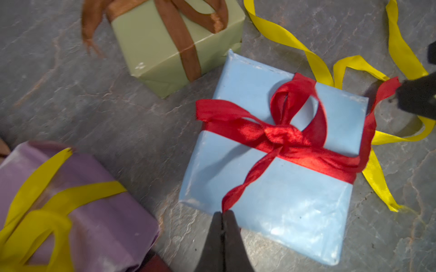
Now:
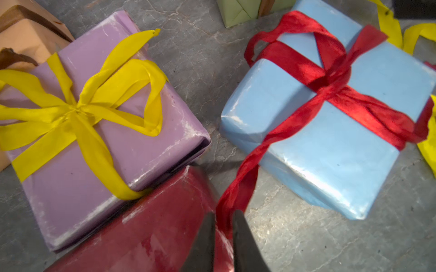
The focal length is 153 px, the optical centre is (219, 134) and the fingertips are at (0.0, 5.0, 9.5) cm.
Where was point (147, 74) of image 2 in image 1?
[51, 224]
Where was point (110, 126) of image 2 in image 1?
out of view
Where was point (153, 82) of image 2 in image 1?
[56, 233]
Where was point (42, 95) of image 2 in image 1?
out of view
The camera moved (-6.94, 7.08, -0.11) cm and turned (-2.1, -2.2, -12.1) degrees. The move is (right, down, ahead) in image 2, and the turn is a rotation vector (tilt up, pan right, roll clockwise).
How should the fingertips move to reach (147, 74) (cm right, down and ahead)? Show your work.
In image 1: (51, 224)
Lens distortion: small, but non-square pixels can throw off triangulation
Estimated depth ≈ 11.5 cm
Right of the camera ≈ -5.4 cm
Down from the camera ≈ -4.2 cm
Offset = (right, down, depth) - fingertips = (-5.4, -4.2, 11.5) - (0.0, 5.0, 9.5) = (-5.4, -9.2, 2.0) cm
Between the fingers? no
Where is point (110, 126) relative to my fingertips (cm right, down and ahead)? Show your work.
In image 1: out of view, so can't triangulate
Estimated depth ≈ 11.9 cm
Right of the camera = (x - centre x) × depth / focal length = (110 - 219) × 11.9 / 153 = -8.5 cm
Down from the camera = (y - centre y) × depth / focal length = (126 - 134) × 11.9 / 153 = -0.6 cm
Offset = (right, down, depth) - fingertips = (-8.5, -0.6, 11.9) - (0.0, 5.0, 9.5) = (-8.5, -5.6, 2.4) cm
Between the fingers? no
